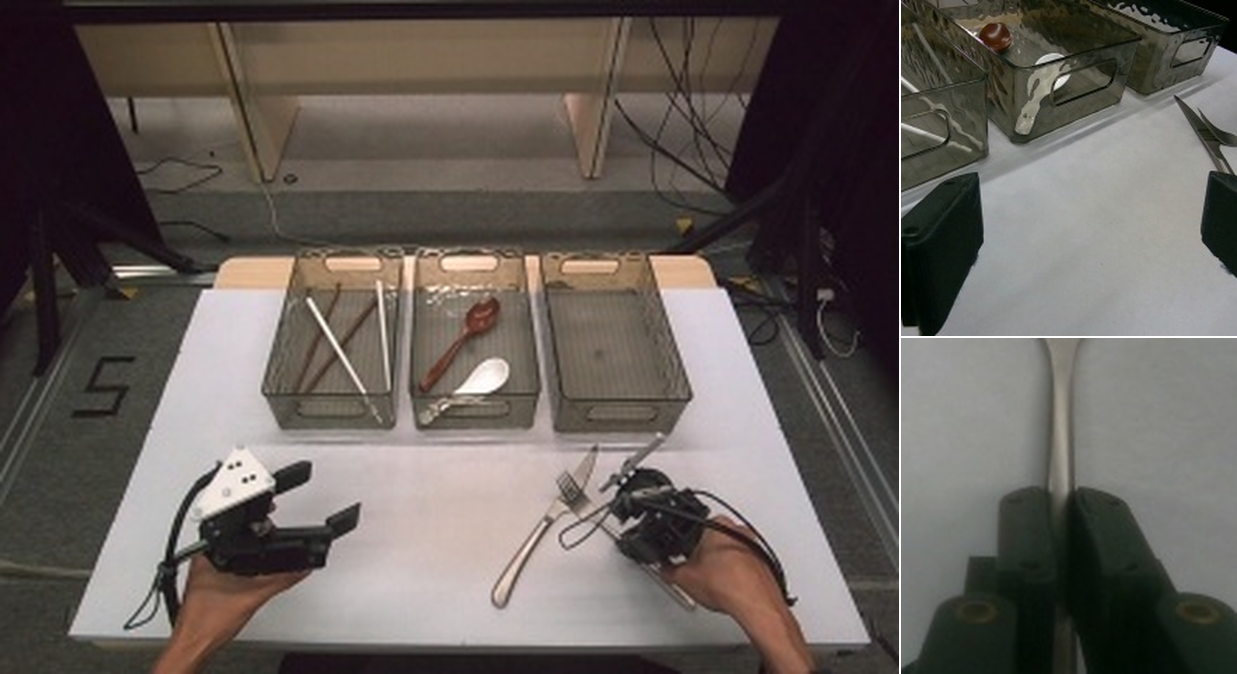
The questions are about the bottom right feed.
pixel (1071, 545) depth (from camera): 0.091 metres.
pixel (1156, 545) depth estimate: 0.117 metres.
depth reading for pixel (979, 595): 0.069 metres.
depth of pixel (1212, 461): 0.117 metres.
closest between pixel (960, 625) and pixel (1052, 489): Pixel (960, 625).
pixel (1003, 487) distance from lens: 0.110 metres.
dist pixel (1003, 487) to pixel (1212, 461): 0.047 metres.
